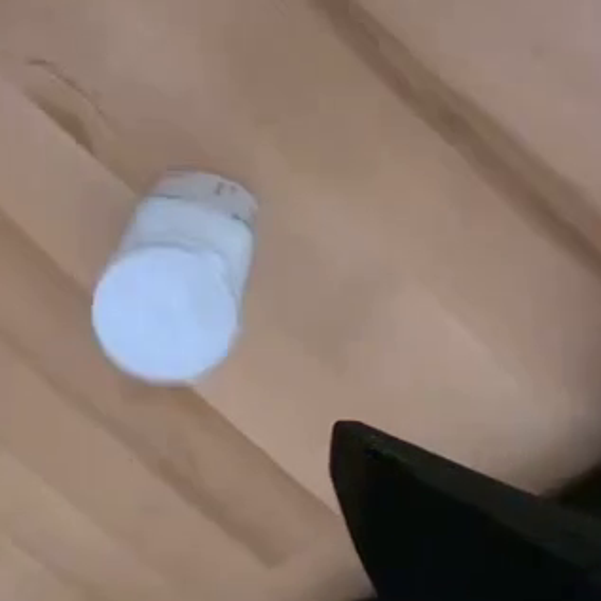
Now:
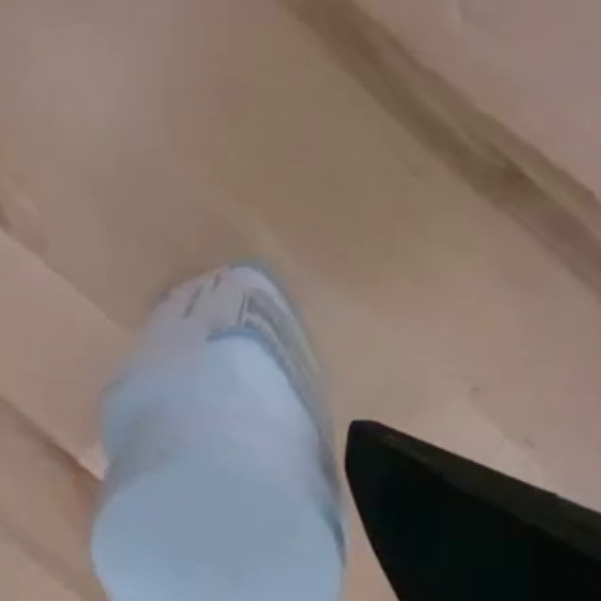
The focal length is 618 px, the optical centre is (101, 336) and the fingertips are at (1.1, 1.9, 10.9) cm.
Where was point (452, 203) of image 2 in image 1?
[410, 135]
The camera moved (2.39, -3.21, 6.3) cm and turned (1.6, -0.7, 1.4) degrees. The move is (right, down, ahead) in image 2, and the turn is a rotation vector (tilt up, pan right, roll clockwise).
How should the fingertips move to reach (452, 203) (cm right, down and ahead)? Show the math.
Same point in image 1: (410, 135)
Lens distortion: small
With the camera's turn undone = (410, 135) rotated by (-1.6, 0.7, -1.4) degrees = (412, 145)
Disparity in y = 145 - 203 = -58 px
Pixels from centre = 145 - 336 = -191 px
Depth = (focal length × move down - pixels from centre × move ahead) / disparity = (618 × (-3.21) - (-191) × 6.3) / (-58) = (-1983.78 - (-1203.3)) / (-58) = -780.48 / (-58) = 13.5 cm
Right of the camera = (x - centre x) × depth / focal length = (452 - 101) × 13.5 / 618 = 7.7 cm
Down from the camera = (y - centre y) × depth / focal length = (203 - 336) × 13.5 / 618 = -2.9 cm
From the fingertips = (right, down, depth) - fingertips = (7.7, -2.9, 13.5) - (1.1, 1.9, 10.9) = (6.6, -4.8, 2.6) cm
Between the fingers? no
